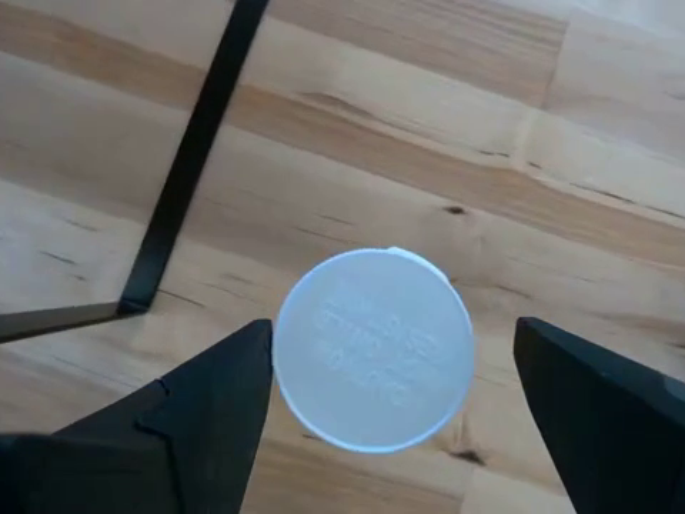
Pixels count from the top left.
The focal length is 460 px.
point (521, 300) depth estimate: 167 millimetres
nearer the camera, the white cap seen at (374, 350) or point (618, 253): the white cap seen at (374, 350)
depth reading for point (681, 416): 59 millimetres
point (326, 200)-point (260, 426) closer to camera: point (260, 426)
more distant: point (645, 441) or point (327, 183): point (327, 183)
the white cap seen at (374, 350)–point (645, 441) distance: 50 millimetres
